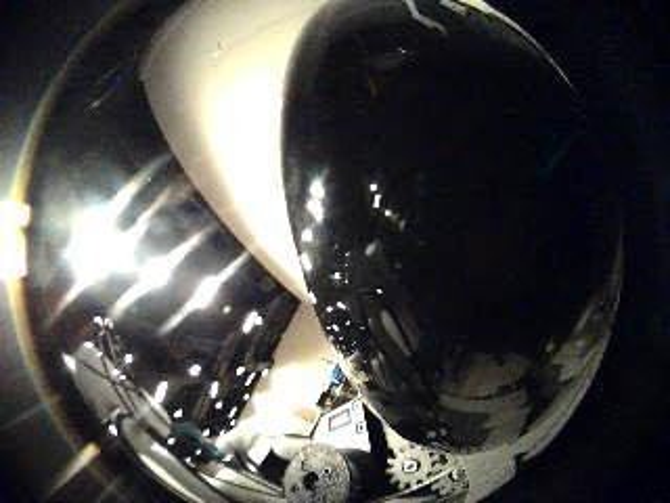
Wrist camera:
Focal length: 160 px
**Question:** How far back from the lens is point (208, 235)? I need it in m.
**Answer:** 2.62 m

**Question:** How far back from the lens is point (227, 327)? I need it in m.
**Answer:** 3.18 m

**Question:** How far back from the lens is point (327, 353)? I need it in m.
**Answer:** 4.65 m

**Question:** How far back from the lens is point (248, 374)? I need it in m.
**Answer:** 3.93 m

